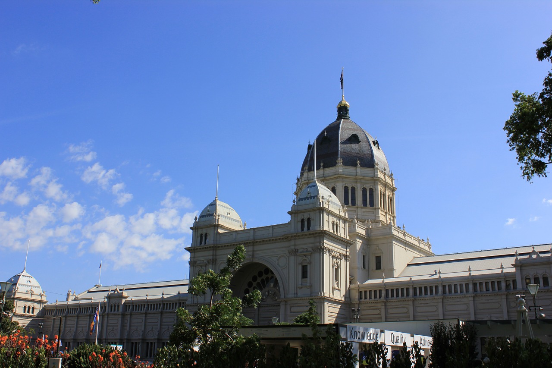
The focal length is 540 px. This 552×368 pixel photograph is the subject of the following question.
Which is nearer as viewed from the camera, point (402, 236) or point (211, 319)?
point (211, 319)

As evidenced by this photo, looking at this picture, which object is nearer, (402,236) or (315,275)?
(315,275)

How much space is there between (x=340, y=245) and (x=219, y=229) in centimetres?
1727

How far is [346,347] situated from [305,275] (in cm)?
4716

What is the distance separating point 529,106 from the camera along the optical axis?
2958cm

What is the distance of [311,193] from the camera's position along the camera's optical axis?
6762 centimetres

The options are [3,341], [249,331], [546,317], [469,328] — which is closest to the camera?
[3,341]

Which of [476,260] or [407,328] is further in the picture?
[476,260]

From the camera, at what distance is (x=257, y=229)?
70.1m

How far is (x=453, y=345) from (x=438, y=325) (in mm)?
21906

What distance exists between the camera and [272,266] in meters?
67.3

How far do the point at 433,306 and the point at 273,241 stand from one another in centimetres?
2060

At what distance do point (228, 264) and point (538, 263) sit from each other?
36.3m

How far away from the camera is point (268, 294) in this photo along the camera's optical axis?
70.3m

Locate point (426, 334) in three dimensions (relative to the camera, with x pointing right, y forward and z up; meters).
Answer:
(13.10, 46.78, -13.08)

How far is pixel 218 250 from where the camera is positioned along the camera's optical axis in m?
72.8

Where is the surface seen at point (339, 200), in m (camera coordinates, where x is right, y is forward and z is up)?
(9.16, 77.81, -2.44)

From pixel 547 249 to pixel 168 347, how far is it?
53.6 m

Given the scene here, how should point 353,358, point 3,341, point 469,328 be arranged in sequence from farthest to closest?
point 469,328 → point 3,341 → point 353,358

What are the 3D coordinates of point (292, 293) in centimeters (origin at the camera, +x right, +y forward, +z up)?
(192, 6388, -1303)

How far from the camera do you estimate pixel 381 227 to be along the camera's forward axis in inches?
2926

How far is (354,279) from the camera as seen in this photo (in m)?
70.8

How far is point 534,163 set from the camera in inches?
1151
